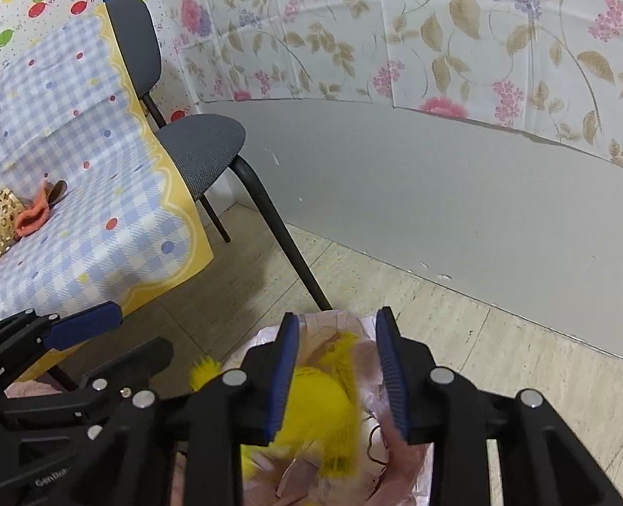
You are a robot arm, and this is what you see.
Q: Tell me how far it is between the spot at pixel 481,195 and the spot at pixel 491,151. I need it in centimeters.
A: 8.4 centimeters
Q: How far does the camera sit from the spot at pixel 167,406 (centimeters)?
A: 7.1 centimeters
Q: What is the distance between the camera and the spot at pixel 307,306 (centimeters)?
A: 72.4 centimeters
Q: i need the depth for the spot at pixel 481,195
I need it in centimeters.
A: 43.8 centimeters
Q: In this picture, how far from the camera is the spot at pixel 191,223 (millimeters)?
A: 298 millimeters
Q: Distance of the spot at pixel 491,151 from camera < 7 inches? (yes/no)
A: No
